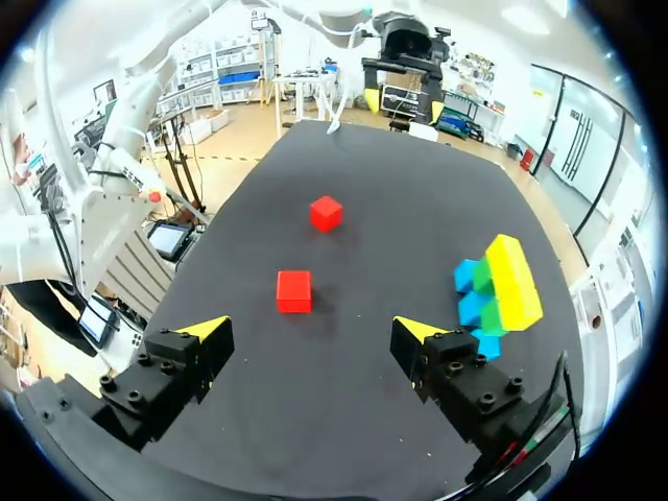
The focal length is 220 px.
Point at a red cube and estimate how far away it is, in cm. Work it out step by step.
Pixel: (326, 214)
Opposite edges: (326, 196), (326, 232)
Span in pixels = 232 - 196 = 36 px
Actual span ≈ 4.5 cm
Distance = focal length × actual span / span in pixels = 220 × 4.5 / 36 = 27.5 cm
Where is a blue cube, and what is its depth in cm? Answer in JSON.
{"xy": [462, 273], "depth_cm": 22.0}
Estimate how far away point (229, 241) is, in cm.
26.4
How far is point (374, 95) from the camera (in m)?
0.262
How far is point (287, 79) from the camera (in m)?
1.542
